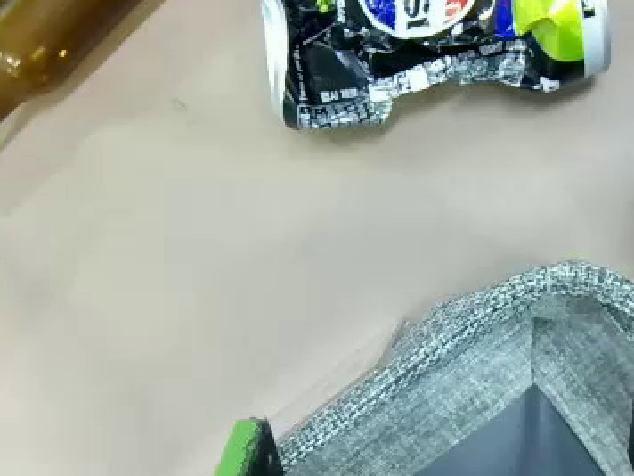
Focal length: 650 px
Looking through the camera, the brown bottle at (52,11) is about 27.0 centimeters away.
In camera coordinates, the dark can at (433,25) has a depth of 21.6 centimeters.
A straight line from the dark can at (433,25) to the brown bottle at (52,11) would be 17.4 centimeters long.
The distance from the camera to the spot at (107,184) is 29.7 centimeters.
From where the picture was taken, the spot at (599,291) is about 14.9 centimeters away.
The spot at (132,172) has a depth from the camera of 29.3 centimeters.
